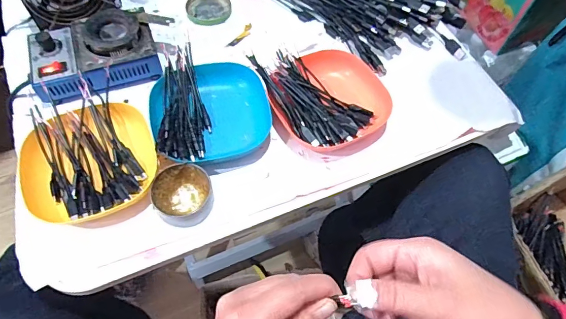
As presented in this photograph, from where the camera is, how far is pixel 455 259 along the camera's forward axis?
0.888ft

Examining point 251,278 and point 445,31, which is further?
point 251,278

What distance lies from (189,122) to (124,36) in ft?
0.466

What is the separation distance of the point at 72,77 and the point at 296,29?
1.008 feet

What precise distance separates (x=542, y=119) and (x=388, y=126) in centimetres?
49.4

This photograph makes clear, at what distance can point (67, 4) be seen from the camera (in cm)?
54.5

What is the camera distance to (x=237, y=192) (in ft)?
1.475

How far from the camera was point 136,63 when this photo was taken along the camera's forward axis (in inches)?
19.39

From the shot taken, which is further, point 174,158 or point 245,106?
point 245,106

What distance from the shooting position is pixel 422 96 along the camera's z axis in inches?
20.40

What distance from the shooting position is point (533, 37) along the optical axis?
952 mm

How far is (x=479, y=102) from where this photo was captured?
1.690 feet

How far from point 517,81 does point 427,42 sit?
0.351m

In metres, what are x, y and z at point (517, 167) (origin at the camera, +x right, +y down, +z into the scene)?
(0.543, 0.018, 0.919)

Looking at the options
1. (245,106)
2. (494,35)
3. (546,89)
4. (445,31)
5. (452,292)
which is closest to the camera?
(452,292)

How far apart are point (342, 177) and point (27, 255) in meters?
0.347

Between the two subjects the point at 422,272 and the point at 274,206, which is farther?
the point at 274,206

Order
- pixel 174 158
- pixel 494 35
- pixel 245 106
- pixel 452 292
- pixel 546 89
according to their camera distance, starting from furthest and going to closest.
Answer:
pixel 494 35
pixel 546 89
pixel 245 106
pixel 174 158
pixel 452 292

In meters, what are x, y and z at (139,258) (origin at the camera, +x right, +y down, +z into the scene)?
(-0.147, 0.101, 0.407)

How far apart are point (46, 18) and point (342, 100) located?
16.44 inches

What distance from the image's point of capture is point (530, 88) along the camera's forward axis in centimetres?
78.4

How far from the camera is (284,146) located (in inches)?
18.98

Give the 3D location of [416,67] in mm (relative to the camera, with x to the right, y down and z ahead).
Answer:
(184, -127, 547)
